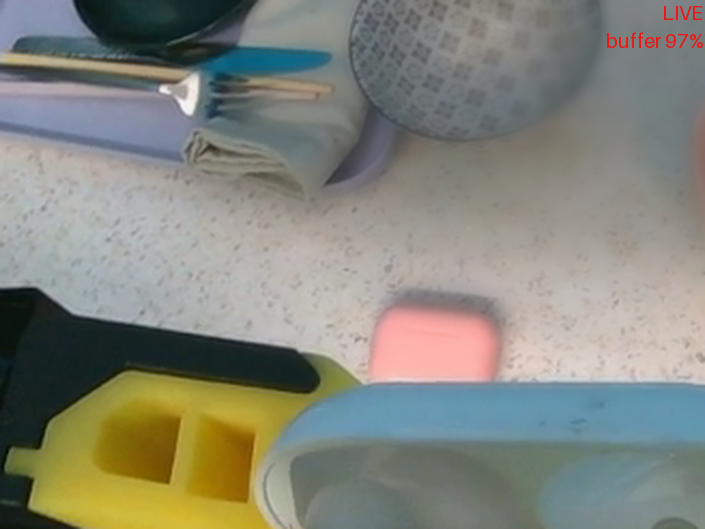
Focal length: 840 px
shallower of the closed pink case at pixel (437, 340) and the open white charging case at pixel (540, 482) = The open white charging case.
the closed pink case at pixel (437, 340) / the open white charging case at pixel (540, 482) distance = 11.8 in.
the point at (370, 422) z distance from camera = 3.5 in.
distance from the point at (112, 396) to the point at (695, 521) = 2.9 in.
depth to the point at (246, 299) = 17.6 in.
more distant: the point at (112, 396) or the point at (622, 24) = The point at (622, 24).
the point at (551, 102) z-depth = 16.2 in.
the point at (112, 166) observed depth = 19.8 in.
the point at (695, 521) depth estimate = 3.5 in.
